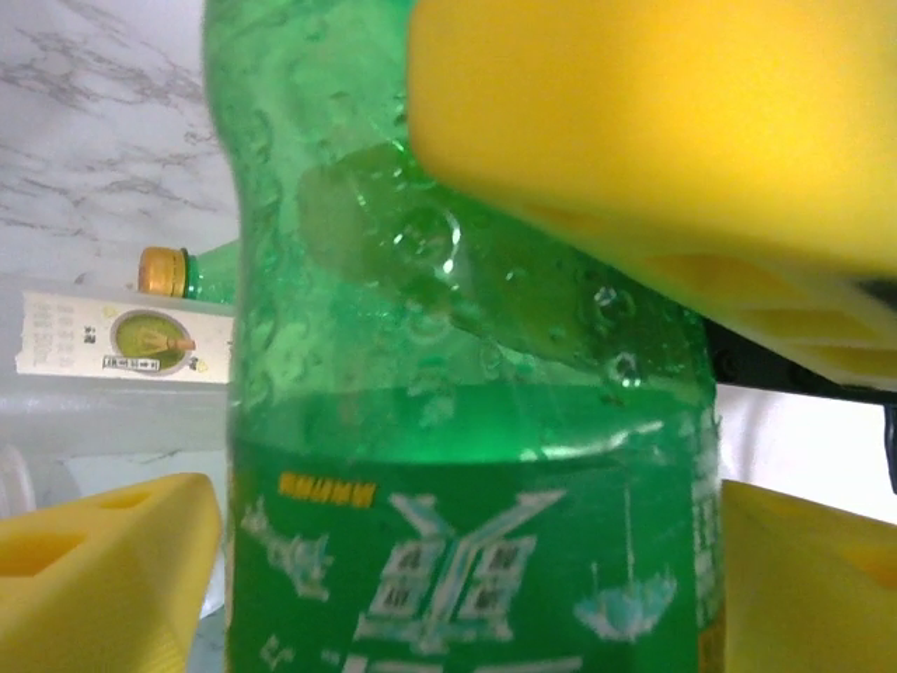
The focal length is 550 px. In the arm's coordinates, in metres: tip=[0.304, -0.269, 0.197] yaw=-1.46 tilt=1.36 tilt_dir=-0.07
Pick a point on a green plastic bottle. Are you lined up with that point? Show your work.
Green plastic bottle: pixel (474, 428)
Going straight down, the gripper lands at: (452, 505)
Gap right in the image ≈ -0.027 m, after correcting for the viewing angle (in raw pixels, the point is right of the landing spot)
Gap up in the image ≈ -0.014 m, after correcting for the viewing angle (in raw pixels, the point is above the landing spot)
Image right, in the arm's axes = (cos(yaw), sin(yaw)) = (cos(-1.46), sin(-1.46)) = (0.111, -0.994)
Image up, in the arm's axes = (-sin(yaw), cos(yaw)) = (0.994, 0.111)
Move = gap right × image right + gap up × image up = -0.027 × (0.111, -0.994) + (-0.014) × (0.994, 0.111) = (-0.017, 0.025) m
Target = tip + move = (0.304, -0.269) + (-0.017, 0.025) = (0.287, -0.244) m
Length of the move = √((-0.017)² + 0.025²) = 0.030 m
Lined up (within 0.02 m)? 0.030 ≥ 0.02, so no
